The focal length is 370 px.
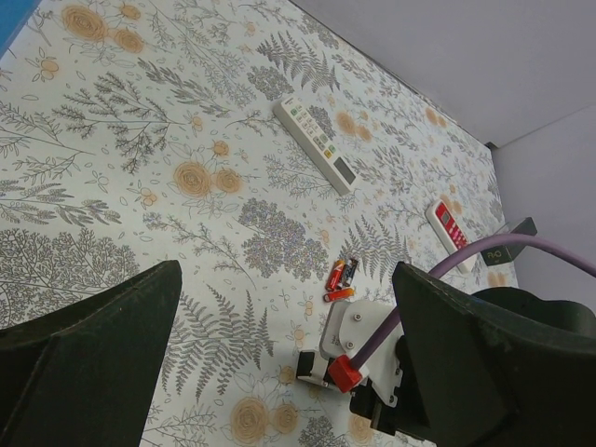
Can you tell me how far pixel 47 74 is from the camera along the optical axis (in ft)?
1.04

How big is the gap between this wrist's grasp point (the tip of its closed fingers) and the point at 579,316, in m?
0.15

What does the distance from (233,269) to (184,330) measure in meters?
0.08

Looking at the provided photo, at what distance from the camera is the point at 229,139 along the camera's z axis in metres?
0.42

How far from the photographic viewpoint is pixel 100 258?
0.978 ft

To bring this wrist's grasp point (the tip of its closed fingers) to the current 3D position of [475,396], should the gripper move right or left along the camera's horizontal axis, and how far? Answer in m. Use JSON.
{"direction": "right", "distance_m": 0.045}

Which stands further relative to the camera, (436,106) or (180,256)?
(436,106)

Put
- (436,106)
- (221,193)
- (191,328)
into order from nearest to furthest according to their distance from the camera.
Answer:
(191,328) < (221,193) < (436,106)

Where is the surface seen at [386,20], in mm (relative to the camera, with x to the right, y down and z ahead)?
(169, -361, 634)

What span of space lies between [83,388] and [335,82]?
57.7 cm

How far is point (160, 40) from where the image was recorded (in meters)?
0.40

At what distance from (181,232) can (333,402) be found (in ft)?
0.80

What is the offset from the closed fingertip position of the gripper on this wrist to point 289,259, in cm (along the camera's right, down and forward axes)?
(0.0, 1.9, 26.7)

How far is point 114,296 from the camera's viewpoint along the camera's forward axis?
4.05 inches

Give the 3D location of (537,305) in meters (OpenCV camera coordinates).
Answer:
(0.130, 0.041, 0.190)

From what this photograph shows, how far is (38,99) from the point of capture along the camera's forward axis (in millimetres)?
306

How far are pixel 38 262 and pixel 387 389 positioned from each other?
274 millimetres

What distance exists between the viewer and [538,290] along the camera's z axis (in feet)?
2.54

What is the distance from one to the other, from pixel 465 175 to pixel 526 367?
786 millimetres

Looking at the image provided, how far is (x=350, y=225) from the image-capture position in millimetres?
497

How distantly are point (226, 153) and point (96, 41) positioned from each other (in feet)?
0.54

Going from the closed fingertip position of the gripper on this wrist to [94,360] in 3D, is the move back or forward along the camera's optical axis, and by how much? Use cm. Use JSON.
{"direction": "back", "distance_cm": 6.3}

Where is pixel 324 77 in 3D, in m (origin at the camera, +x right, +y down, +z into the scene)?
(0.052, -0.231, 0.565)

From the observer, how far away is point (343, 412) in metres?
0.40

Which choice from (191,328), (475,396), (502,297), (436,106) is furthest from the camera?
(436,106)

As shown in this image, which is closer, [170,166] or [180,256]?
[180,256]

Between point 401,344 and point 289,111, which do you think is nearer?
point 401,344
